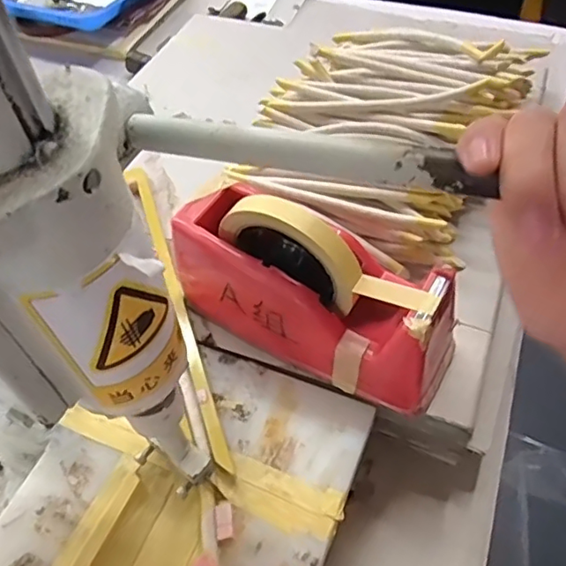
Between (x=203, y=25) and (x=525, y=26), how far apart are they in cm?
43.0

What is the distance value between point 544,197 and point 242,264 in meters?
0.224

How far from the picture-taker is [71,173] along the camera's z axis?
0.536 ft

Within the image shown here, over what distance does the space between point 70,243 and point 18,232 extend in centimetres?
1.8

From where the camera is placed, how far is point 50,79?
0.624ft

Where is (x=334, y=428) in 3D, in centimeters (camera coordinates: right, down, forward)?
(3.5, 9.9, 39.4)

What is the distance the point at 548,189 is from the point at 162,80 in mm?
544

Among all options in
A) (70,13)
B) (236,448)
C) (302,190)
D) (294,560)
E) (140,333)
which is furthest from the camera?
(70,13)

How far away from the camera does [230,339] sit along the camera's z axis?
1.446ft

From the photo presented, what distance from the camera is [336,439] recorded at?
0.389 meters

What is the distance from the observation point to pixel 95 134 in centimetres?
17.2

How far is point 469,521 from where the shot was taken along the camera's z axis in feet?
1.332

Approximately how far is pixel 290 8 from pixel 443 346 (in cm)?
56.9

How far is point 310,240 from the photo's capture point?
343 mm

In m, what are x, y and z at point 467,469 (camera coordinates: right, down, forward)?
(0.137, 0.138, 0.426)

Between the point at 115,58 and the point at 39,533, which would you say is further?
the point at 115,58

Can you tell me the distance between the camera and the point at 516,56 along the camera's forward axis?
1.704 feet

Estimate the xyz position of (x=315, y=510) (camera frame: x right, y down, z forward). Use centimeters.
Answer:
(2.0, 14.3, 36.6)

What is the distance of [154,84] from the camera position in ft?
2.073

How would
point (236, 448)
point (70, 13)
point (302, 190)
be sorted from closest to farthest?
point (236, 448) < point (302, 190) < point (70, 13)

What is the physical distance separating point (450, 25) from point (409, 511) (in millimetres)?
589

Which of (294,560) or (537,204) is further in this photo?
(294,560)
